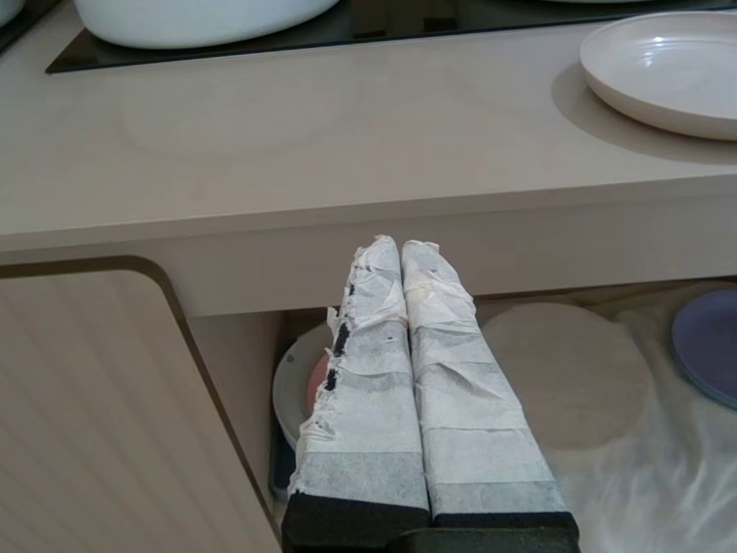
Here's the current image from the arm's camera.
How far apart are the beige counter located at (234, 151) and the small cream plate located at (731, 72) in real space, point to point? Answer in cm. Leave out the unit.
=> 41.1
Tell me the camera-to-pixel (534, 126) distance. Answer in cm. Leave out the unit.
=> 41.9
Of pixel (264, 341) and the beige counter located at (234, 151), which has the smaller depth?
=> beige counter located at (234, 151)
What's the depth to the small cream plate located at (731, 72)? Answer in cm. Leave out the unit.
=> 46.2
